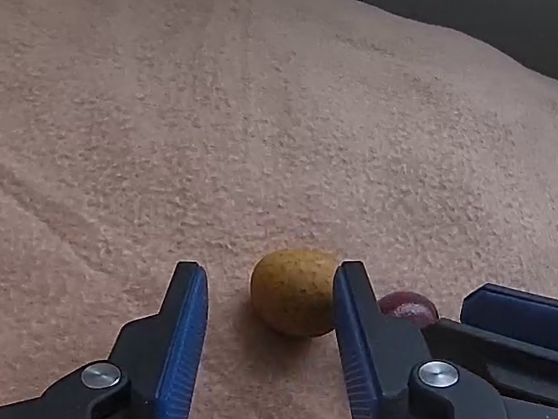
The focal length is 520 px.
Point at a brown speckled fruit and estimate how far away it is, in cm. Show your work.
Pixel: (290, 281)
Endpoints: (289, 335), (296, 249)
Size in the image = √((296 - 289)² + (335 - 249)²) = 86 px
Actual size ≈ 2.3 cm
Depth = focal length × actual size / size in the image = 520 × 2.3 / 86 = 13.9 cm
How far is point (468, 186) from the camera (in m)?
0.196
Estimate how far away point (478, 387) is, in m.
0.073
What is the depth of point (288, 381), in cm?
12.9
